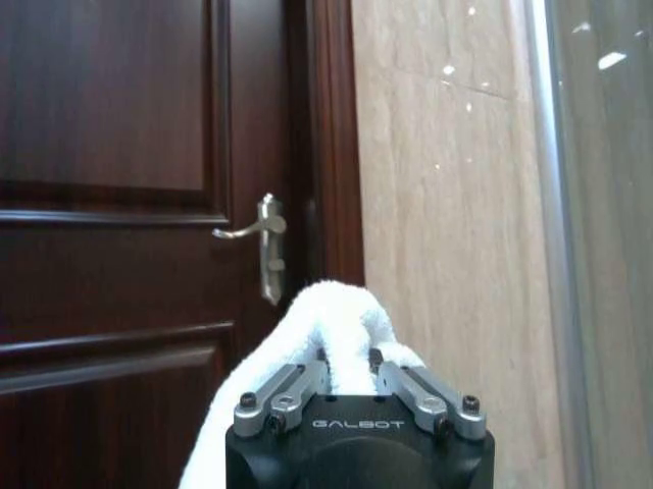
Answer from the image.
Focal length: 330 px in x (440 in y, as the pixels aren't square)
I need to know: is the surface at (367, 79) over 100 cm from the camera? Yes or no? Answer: no
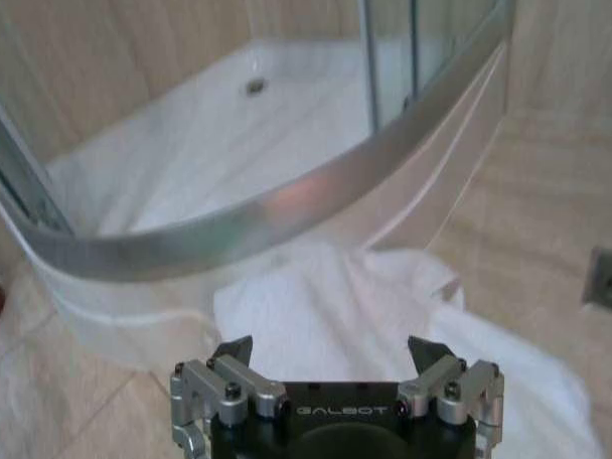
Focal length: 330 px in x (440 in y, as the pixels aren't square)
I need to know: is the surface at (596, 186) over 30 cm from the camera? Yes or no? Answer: yes
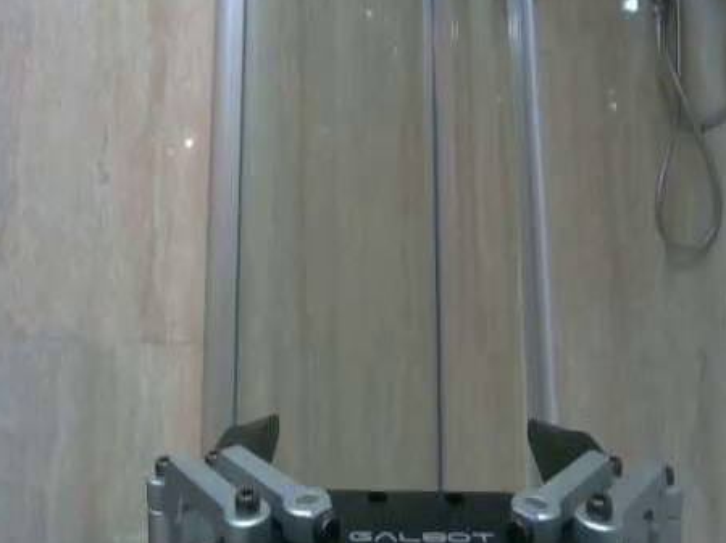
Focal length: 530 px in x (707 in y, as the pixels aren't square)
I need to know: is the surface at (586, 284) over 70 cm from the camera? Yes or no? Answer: yes
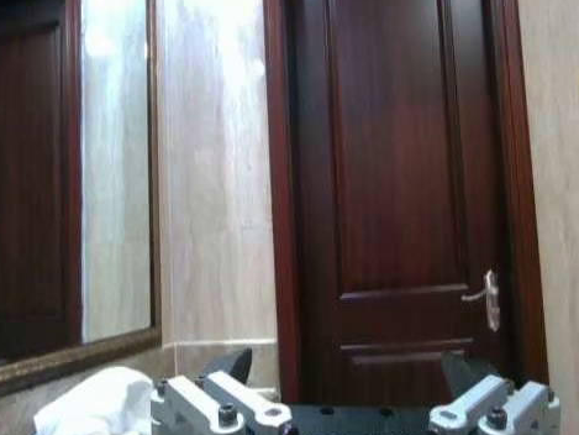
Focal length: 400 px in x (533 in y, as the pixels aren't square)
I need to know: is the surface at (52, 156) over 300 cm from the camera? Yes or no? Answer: no
